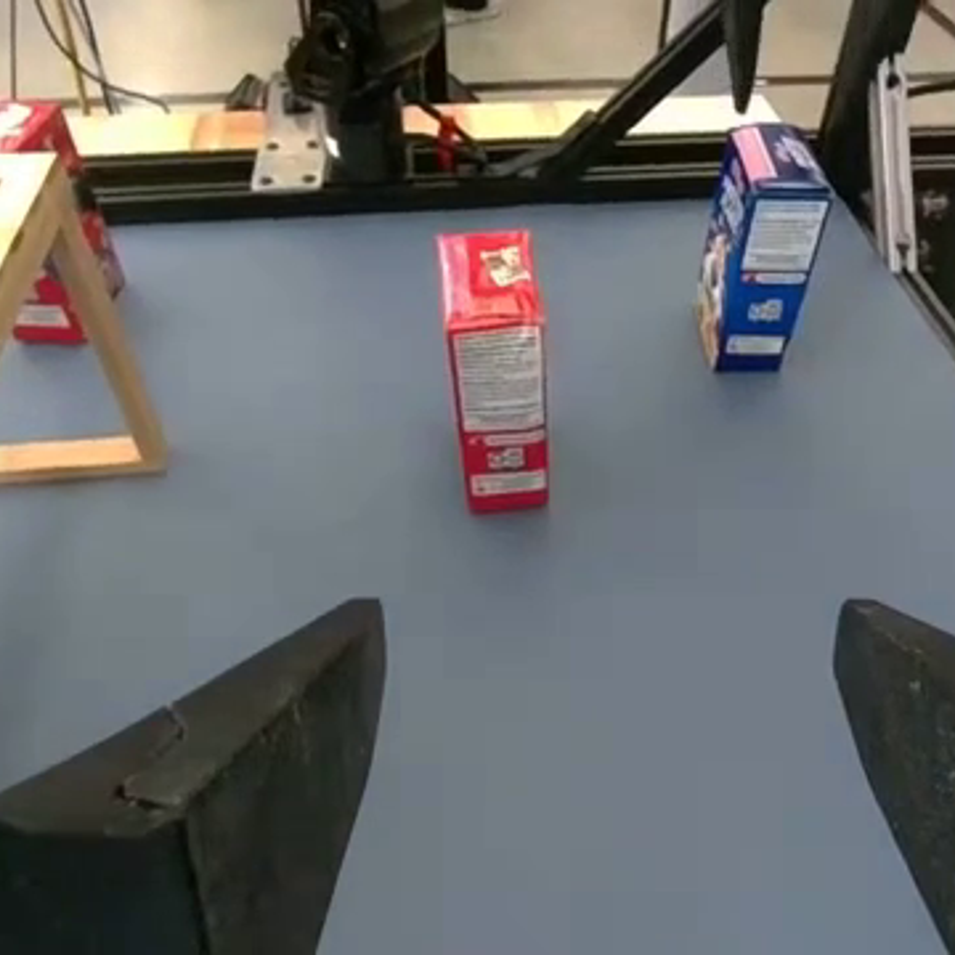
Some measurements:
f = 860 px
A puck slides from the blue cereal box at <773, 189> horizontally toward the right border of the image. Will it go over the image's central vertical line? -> no
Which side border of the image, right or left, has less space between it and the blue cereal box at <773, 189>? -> right
